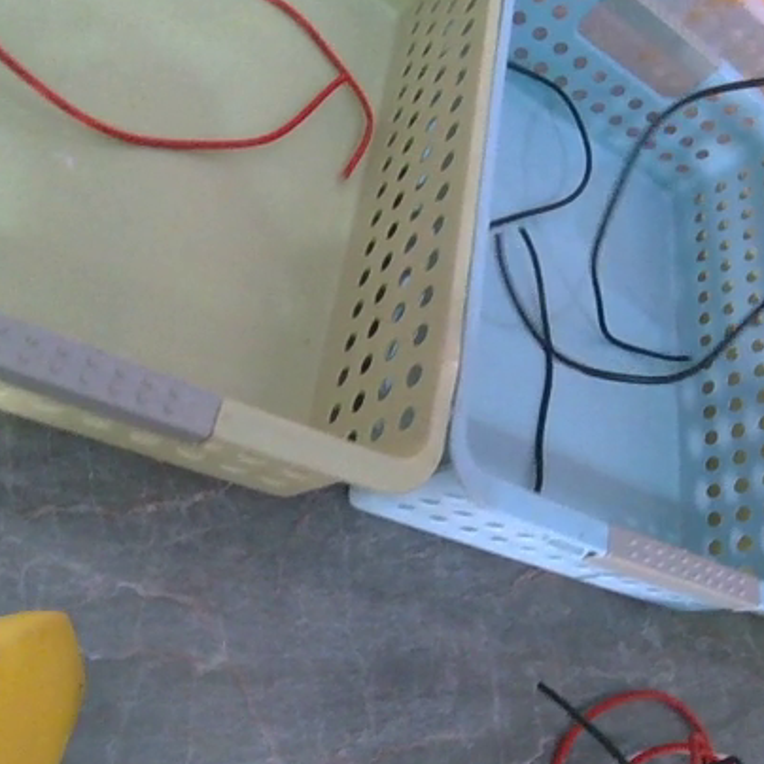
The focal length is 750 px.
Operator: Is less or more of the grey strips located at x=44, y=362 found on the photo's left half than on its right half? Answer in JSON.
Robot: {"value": "more"}
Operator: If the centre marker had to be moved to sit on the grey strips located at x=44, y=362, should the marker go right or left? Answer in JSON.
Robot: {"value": "left"}
